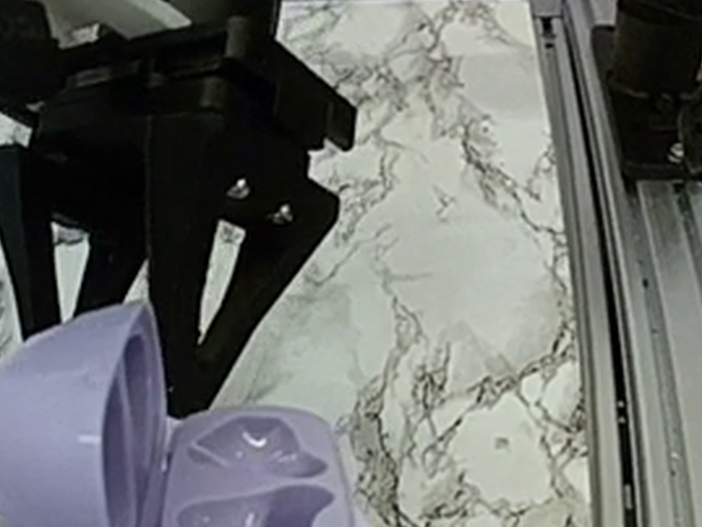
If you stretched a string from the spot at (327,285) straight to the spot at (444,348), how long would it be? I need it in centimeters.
7.3
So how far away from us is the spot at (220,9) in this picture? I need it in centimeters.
24.9
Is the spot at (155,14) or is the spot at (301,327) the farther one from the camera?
spot at (301,327)
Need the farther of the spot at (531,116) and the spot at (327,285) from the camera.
spot at (531,116)
